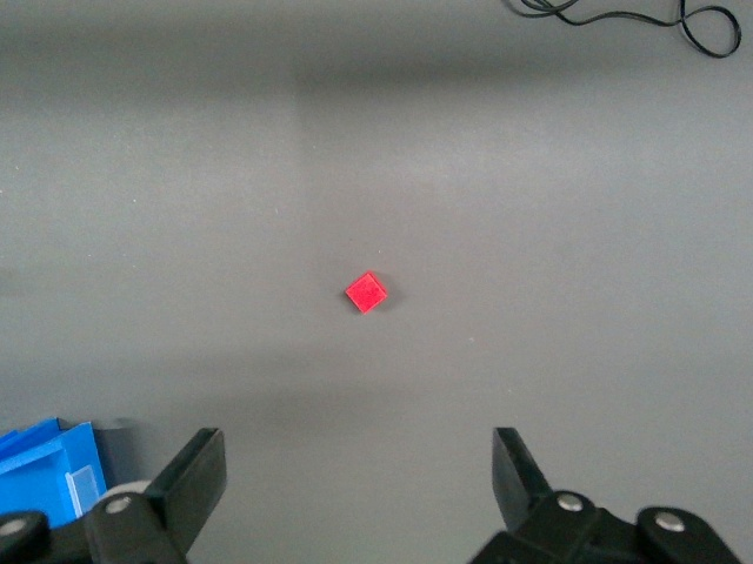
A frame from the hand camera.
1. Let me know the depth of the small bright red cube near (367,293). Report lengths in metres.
Looks like 0.568 m.
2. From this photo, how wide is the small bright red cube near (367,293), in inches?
The small bright red cube near (367,293): about 1.7 in.
